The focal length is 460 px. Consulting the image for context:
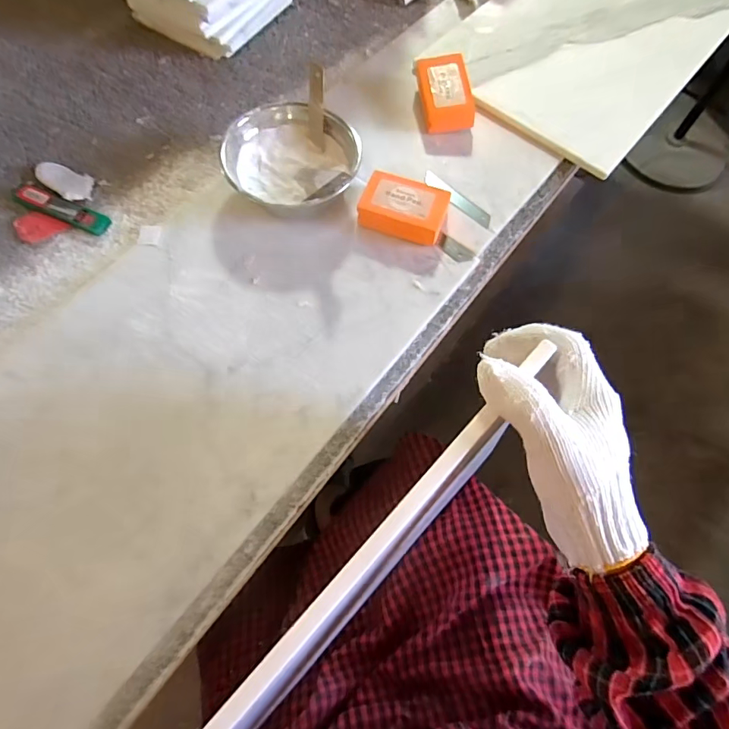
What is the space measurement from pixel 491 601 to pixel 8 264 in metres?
0.62

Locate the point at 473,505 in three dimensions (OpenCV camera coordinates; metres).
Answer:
(0.125, 0.160, 0.510)

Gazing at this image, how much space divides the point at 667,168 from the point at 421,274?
1630 mm

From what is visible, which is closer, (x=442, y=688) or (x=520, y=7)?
(x=442, y=688)

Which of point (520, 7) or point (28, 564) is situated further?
point (520, 7)

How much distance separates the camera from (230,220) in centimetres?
53.0

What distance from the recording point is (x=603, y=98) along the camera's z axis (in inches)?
23.31

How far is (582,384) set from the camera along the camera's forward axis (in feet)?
0.87

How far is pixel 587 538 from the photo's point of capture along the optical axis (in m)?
0.24

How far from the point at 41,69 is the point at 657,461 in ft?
5.14

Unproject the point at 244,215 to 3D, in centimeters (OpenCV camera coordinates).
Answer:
(-13.3, -16.9, 53.2)

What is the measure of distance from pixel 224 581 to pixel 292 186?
1.341ft

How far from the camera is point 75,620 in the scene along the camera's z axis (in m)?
0.39

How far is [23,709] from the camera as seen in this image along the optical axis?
0.37 meters

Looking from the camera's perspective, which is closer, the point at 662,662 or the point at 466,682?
the point at 662,662

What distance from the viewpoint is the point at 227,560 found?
0.40m

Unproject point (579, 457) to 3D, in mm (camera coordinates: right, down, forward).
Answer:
(116, 50, 238)

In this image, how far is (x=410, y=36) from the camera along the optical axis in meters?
0.66

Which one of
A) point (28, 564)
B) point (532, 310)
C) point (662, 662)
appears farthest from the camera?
point (532, 310)

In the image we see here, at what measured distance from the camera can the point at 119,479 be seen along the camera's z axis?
0.42m

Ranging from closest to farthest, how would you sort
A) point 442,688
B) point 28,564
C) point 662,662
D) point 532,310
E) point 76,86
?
point 662,662
point 28,564
point 442,688
point 76,86
point 532,310

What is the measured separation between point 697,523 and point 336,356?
49.05 inches

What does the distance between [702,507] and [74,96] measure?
62.34 inches
